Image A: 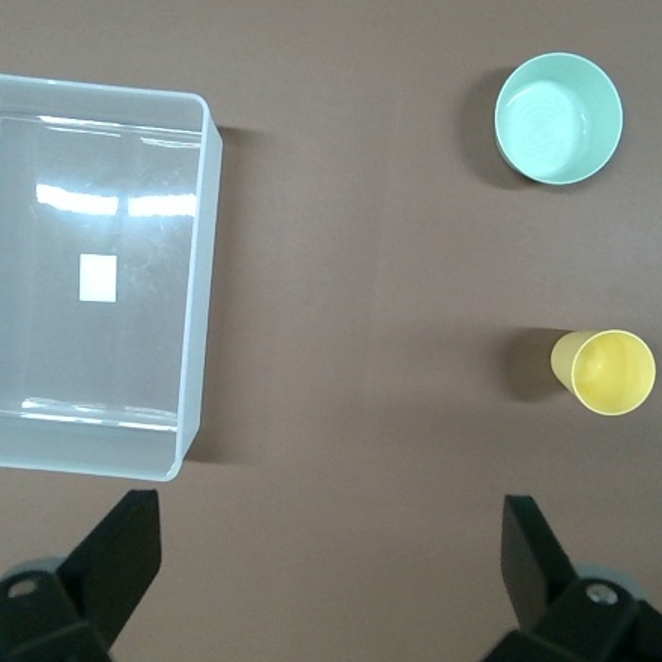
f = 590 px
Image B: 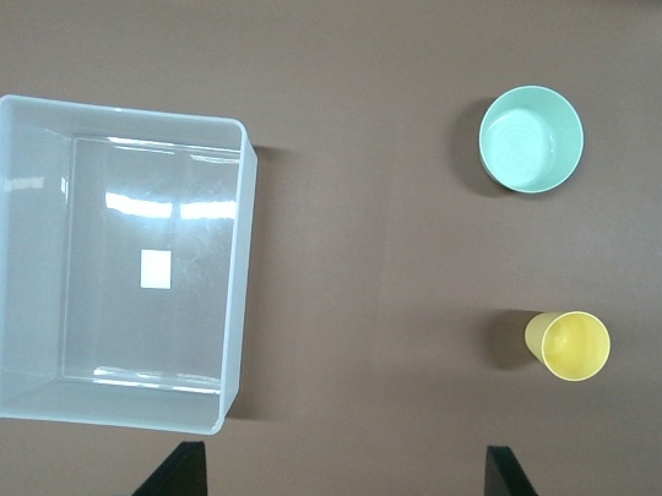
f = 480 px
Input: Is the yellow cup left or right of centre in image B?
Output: right
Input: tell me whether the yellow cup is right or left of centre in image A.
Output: right
